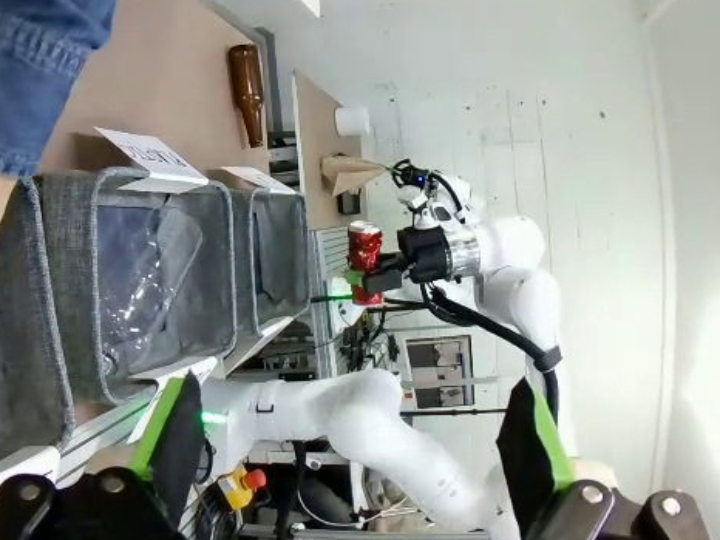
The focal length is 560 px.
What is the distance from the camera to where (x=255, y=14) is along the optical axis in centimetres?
321.4

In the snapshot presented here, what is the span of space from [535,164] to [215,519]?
2.942 metres

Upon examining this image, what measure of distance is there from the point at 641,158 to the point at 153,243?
3242 mm

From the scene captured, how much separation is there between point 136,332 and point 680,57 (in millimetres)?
3089

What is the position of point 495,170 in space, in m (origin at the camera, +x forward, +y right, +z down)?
(3.421, 0.855, -0.620)

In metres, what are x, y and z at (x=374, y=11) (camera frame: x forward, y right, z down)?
(3.444, 0.120, -1.709)

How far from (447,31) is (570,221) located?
1.434 m

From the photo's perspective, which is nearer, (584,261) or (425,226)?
(425,226)

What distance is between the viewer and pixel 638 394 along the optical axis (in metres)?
3.281

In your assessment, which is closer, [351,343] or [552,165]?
[351,343]

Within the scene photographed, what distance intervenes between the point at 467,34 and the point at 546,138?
2.714 ft

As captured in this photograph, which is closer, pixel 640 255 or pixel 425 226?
pixel 425 226

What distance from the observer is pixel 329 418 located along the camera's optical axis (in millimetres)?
954

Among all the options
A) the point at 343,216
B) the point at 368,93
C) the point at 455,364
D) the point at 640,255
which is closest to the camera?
the point at 343,216

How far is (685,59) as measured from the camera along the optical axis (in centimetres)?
254.2

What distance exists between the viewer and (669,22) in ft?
8.612

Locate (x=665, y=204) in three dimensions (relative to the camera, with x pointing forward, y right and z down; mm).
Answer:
(3085, 1883, -389)

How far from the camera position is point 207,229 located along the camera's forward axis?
0.722 meters

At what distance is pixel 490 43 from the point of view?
3.309 meters

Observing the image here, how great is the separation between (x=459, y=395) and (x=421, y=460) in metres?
1.978

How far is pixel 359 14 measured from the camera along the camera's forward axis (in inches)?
136.53

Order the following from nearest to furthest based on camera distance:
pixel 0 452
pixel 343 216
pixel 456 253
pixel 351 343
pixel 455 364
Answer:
pixel 0 452 < pixel 456 253 < pixel 351 343 < pixel 343 216 < pixel 455 364

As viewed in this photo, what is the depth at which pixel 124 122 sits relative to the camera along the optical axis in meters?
0.645
